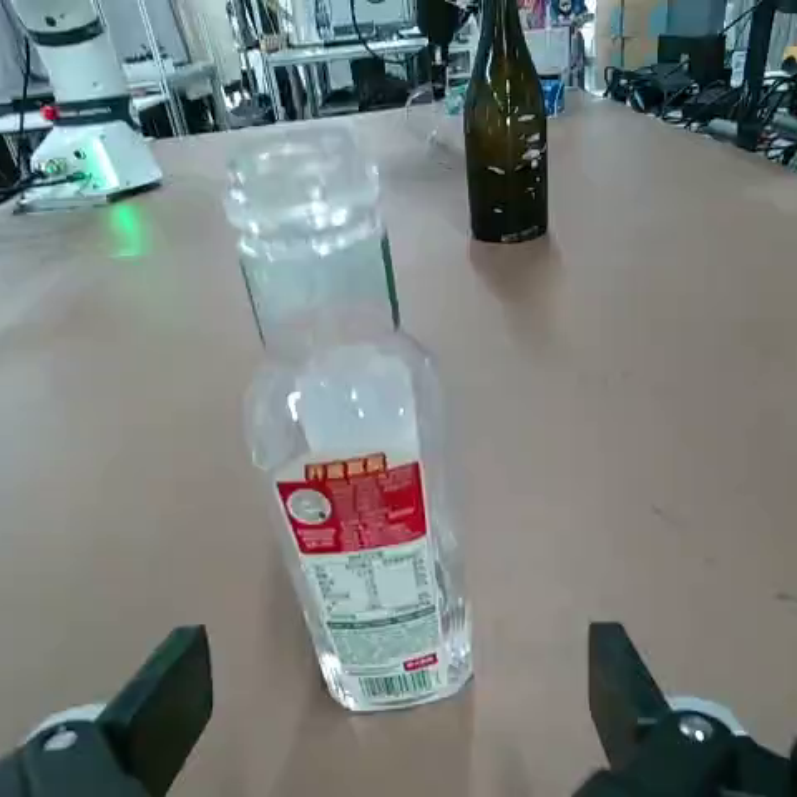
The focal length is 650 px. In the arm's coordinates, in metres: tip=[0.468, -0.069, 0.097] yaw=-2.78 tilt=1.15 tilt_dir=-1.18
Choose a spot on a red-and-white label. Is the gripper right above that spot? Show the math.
Red-and-white label: at (359, 532)
Spot straight below the gripper: below the picture
Error right in the picture ≈ -0.016 m
Error up in the picture ≈ 0.041 m
Picture right, in the arm's axes = (cos(yaw), sin(yaw)) = (cos(-2.78), sin(-2.78)) = (-0.935, -0.354)
Picture up, in the arm's axes = (-sin(yaw), cos(yaw)) = (0.354, -0.935)
Move = error right * picture right + error up * picture up = -0.016 * (-0.935, -0.354) + 0.041 * (0.354, -0.935) = (0.029, -0.033) m
Target = tip + move = (0.468, -0.069) + (0.029, -0.033) = (0.497, -0.102) m
Distance to move = sqrt(0.029^2 + (-0.033)^2) = 0.044 m
Lined up (within 0.02 m)? 0.044 >= 0.02, so no
